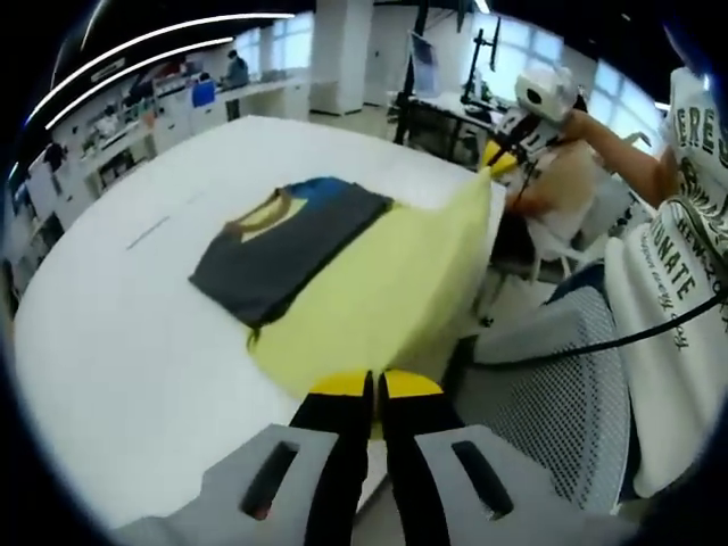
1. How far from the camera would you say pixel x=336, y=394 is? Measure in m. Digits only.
0.086
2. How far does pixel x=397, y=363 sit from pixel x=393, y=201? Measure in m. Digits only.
0.350
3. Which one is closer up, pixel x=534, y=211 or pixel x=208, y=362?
pixel x=208, y=362
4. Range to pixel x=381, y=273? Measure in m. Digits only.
0.309
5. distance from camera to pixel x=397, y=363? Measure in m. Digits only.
0.120
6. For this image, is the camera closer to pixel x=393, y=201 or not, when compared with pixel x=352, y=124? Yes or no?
Yes
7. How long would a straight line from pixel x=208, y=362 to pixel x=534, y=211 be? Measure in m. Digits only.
1.045
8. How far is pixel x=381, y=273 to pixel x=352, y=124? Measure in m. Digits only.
3.650
